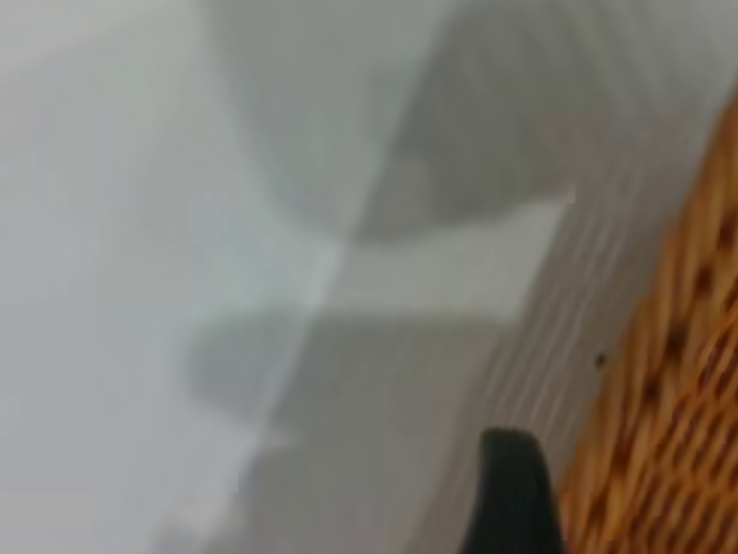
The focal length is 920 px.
[request] How far away does pixel (145, 347) sit from the point where this was shot? No need to be exact.
[reply] 11 inches
[request] How far does pixel (100, 325) lie from the point of view of this shot? No need to be exact.
[reply] 11 inches
[request] Would you say pixel (50, 410) lies more than 4 inches from where the camera is?
[reply] yes
[request] What's the distance from my viewpoint to pixel (311, 222)? No need to be exact.
[reply] 11 inches
[request] Give me the depth of pixel (327, 8). No need to be exact.
[reply] 11 inches
[request] If I drew a straight line from pixel (50, 410) to pixel (222, 206), how long would it be? No need to be exact.
[reply] 3 inches
[request] What distance is there between pixel (145, 347) and pixel (241, 176)? No need to be exact.
[reply] 2 inches
